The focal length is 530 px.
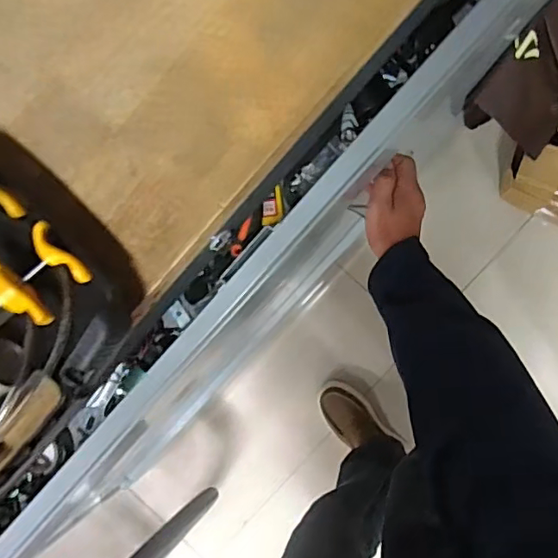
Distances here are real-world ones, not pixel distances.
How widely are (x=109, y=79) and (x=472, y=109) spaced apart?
28.10 inches

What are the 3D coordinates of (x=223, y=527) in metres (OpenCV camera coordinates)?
(-0.120, 0.597, 1.341)

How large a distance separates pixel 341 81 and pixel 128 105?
16.8cm

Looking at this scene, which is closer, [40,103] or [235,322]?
[40,103]

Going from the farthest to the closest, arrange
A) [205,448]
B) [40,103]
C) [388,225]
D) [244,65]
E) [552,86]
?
1. [205,448]
2. [552,86]
3. [388,225]
4. [40,103]
5. [244,65]

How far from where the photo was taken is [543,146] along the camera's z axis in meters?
0.973

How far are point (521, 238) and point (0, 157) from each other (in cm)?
102.7

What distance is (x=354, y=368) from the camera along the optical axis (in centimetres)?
129.5

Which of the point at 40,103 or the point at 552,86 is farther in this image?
the point at 552,86

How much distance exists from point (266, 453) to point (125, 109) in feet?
3.453

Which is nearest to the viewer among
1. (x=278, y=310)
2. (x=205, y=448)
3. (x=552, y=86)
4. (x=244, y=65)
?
(x=244, y=65)

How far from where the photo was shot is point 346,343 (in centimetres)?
129.7

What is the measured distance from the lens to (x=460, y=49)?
1.472 ft

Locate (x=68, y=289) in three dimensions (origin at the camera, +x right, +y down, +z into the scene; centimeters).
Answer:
(-15.0, 0.7, 43.3)

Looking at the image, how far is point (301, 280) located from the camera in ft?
3.528

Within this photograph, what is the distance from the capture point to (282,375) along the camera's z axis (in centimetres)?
132.4

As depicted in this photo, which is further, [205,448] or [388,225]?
[205,448]

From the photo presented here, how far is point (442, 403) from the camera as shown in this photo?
18.02 inches

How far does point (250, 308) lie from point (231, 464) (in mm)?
492

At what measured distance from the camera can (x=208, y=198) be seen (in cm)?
43.1

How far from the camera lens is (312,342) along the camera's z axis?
1304mm

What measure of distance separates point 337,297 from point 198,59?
2.975ft

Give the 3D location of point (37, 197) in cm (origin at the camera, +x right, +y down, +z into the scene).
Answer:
(-17.8, -6.3, 45.0)
